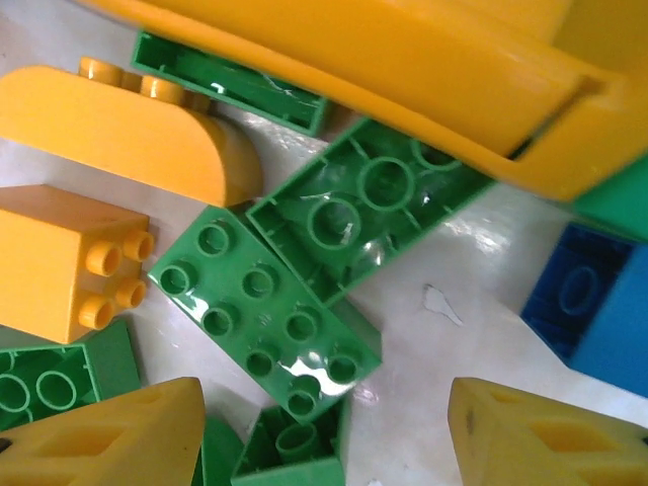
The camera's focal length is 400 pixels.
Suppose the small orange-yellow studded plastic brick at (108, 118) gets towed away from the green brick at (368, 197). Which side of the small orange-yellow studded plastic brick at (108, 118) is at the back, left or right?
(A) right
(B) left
A
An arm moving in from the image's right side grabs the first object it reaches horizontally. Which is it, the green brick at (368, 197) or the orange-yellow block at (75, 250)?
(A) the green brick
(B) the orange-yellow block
A
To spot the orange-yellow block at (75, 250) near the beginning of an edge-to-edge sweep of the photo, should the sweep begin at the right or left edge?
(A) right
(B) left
B
